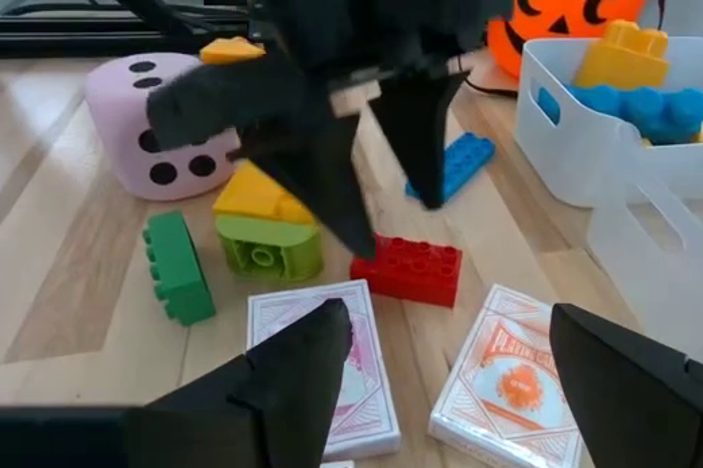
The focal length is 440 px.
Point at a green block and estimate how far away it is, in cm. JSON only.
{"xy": [173, 267], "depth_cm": 23.5}
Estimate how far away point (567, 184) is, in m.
0.33
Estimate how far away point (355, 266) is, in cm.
26.2
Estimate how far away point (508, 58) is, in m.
0.48
